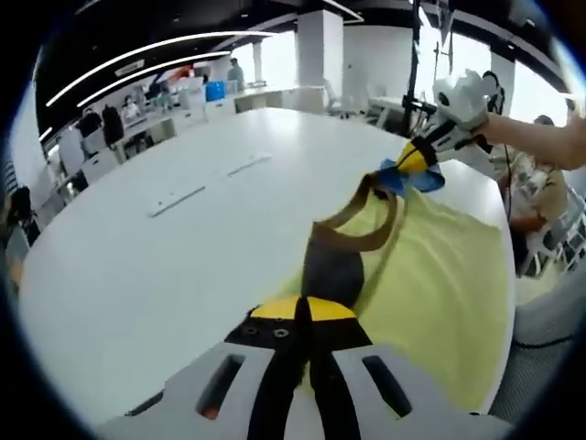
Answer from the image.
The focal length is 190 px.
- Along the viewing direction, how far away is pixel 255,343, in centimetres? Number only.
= 6.6
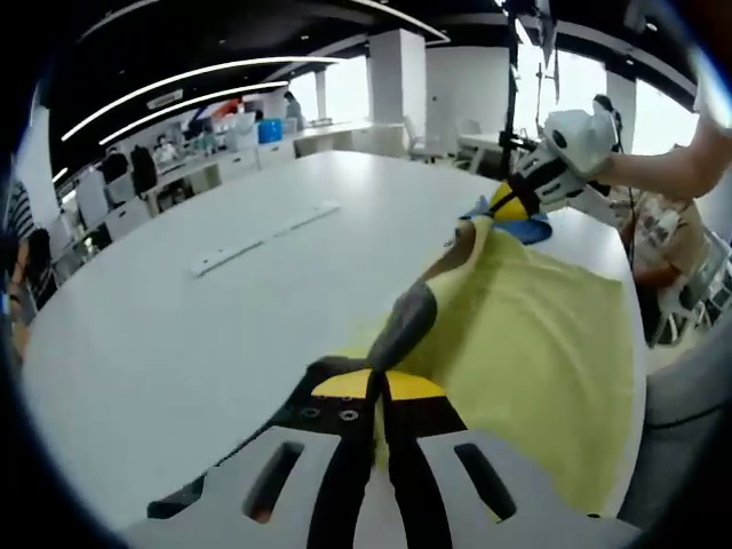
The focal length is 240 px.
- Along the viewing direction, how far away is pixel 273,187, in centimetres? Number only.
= 60.6
